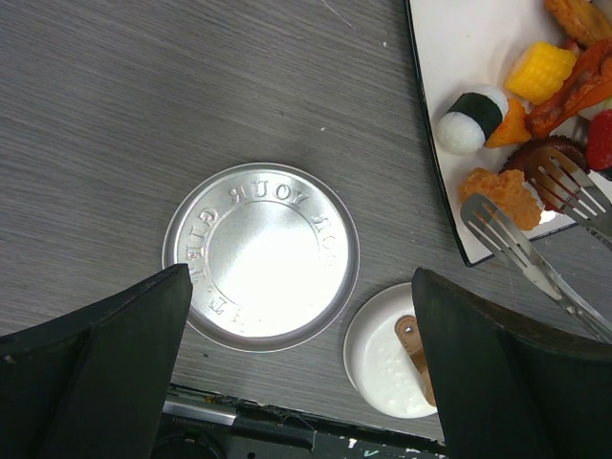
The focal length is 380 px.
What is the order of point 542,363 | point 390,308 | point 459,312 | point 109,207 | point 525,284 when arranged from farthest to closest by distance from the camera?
point 525,284, point 390,308, point 109,207, point 459,312, point 542,363

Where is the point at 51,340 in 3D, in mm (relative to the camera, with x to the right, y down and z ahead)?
(-50, 21, 72)

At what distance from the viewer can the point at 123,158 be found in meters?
0.250

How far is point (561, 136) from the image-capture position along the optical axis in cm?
26.9

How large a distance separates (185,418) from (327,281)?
0.154 metres

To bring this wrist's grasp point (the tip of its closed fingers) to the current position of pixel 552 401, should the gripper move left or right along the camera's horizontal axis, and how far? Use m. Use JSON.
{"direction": "right", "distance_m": 0.046}

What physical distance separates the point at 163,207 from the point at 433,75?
0.681 ft

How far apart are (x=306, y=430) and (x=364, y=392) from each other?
0.066 metres

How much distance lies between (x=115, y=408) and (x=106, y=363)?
0.042 ft

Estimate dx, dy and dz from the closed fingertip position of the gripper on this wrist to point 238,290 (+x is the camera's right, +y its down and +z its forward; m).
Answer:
(-0.048, 0.027, 0.128)

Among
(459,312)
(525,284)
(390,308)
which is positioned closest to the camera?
(459,312)

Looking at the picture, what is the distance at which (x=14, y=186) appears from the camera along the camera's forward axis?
0.800ft

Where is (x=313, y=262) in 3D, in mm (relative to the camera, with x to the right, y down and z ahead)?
(5, 23, 282)

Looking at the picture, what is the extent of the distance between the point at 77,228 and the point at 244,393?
0.173 metres

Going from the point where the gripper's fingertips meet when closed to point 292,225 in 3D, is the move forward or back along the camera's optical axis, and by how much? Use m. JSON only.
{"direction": "forward", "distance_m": 0.125}

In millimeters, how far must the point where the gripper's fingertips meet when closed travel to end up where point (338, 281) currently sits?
141

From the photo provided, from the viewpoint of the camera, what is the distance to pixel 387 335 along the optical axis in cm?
27.4

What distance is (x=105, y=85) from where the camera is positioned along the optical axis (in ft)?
0.790

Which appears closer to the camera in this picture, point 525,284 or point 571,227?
point 571,227

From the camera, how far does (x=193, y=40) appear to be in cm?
24.4

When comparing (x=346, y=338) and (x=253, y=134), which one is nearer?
(x=253, y=134)

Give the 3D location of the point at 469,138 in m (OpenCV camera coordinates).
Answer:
(0.104, -0.059, 0.238)

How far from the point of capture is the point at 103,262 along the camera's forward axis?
261 mm

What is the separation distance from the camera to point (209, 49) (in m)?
0.246

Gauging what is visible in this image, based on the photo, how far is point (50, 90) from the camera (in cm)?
23.7

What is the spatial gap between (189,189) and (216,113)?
0.182ft

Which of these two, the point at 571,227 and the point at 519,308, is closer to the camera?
the point at 571,227
